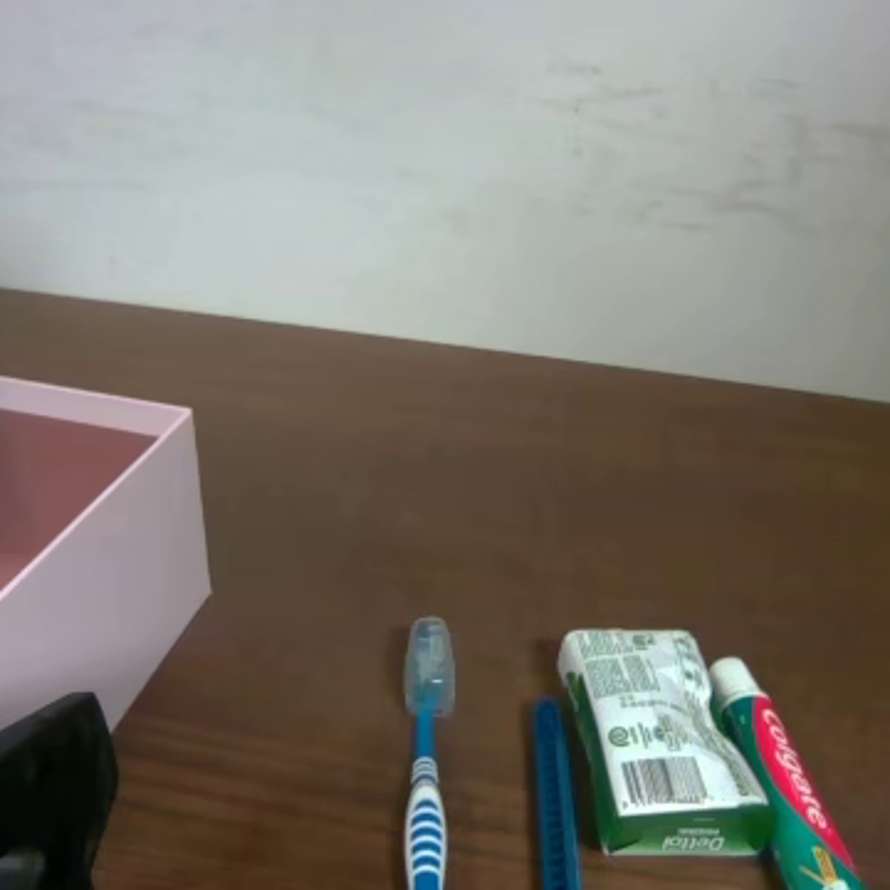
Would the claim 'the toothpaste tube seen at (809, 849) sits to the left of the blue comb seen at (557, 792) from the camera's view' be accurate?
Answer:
No
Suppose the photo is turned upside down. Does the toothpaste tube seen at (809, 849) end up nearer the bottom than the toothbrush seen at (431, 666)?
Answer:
No
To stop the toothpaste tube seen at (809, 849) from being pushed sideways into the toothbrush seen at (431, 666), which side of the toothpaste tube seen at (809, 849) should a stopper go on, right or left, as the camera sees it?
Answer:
Left
